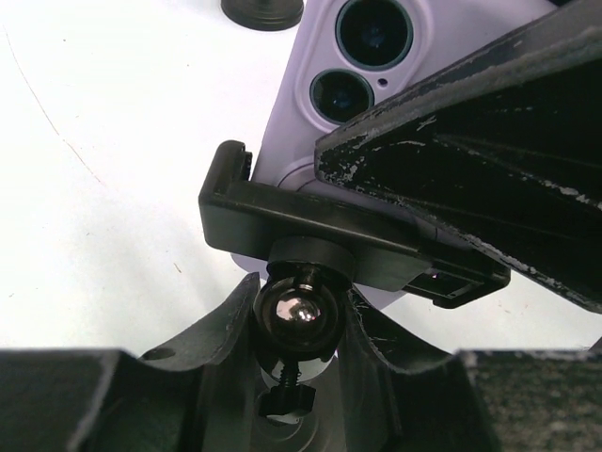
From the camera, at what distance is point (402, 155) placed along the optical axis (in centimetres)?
9.6

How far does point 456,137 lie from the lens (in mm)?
85

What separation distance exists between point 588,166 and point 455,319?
25.6 centimetres

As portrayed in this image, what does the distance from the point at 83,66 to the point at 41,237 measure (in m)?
0.213

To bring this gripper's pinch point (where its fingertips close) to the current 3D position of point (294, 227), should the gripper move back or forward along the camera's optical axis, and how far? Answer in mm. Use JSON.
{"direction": "back", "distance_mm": 35}

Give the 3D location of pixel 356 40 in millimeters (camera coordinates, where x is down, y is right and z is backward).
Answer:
(-44, 12, -87)

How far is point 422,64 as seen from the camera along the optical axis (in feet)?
0.279

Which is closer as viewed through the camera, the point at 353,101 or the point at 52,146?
the point at 353,101

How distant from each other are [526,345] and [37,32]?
1.943ft

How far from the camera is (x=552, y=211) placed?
0.086 metres

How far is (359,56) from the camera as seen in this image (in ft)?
0.292

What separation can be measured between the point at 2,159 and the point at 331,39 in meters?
0.360

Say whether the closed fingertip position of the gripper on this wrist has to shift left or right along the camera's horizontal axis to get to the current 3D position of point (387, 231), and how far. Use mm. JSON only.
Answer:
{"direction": "right", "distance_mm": 28}

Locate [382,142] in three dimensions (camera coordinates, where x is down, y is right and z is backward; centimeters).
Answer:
(-2.2, 2.0, -9.5)

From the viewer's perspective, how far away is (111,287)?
0.279 metres

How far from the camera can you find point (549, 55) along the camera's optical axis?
0.203 feet

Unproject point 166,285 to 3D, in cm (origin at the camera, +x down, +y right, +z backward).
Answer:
(4.4, -10.7, -28.6)

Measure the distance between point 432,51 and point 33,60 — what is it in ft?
1.519

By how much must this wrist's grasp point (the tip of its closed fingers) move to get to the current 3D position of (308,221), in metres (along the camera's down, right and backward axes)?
(-0.020, 0.003, 0.037)

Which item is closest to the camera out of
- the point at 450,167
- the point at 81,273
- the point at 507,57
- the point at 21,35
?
the point at 507,57

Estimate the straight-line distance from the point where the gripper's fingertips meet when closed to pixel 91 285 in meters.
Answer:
0.206

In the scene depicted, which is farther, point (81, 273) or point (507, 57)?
point (81, 273)

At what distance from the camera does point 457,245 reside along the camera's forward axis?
0.122m

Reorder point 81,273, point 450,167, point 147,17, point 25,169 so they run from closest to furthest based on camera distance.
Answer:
point 450,167 → point 81,273 → point 25,169 → point 147,17

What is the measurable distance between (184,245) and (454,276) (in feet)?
0.770

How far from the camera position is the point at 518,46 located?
68 millimetres

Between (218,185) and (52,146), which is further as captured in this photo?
(52,146)
